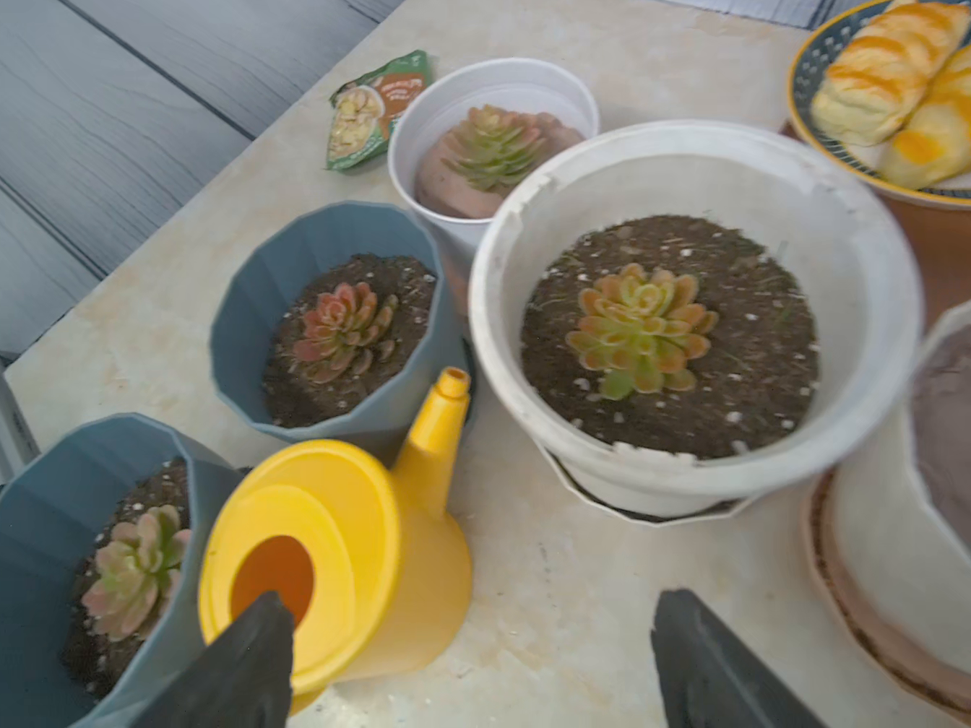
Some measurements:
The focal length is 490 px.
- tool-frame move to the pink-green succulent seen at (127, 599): 18.1 centimetres to the left, then 14.2 centimetres down, then 10.0 centimetres forward
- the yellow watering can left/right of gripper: Left
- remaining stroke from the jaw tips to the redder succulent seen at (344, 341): 17.5 centimetres
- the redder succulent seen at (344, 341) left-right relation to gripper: Left
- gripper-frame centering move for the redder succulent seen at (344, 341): 7.6 centimetres to the left, then 4.1 centimetres down
